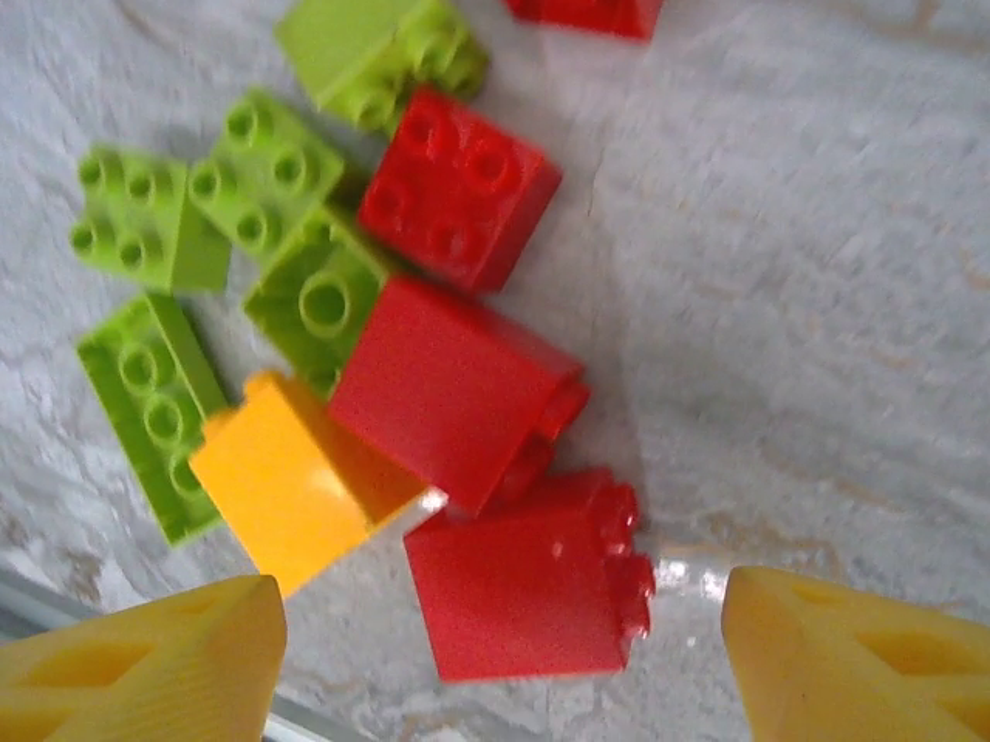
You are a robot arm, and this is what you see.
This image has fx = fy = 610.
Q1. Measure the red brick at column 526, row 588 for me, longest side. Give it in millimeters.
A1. 48mm

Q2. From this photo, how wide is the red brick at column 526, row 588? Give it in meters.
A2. 0.034m

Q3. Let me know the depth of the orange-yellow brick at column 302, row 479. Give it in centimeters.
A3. 12.6cm

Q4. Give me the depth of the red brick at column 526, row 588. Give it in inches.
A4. 4.4in

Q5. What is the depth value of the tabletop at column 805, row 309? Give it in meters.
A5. 0.122m

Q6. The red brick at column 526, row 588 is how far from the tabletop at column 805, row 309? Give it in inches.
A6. 3.1in

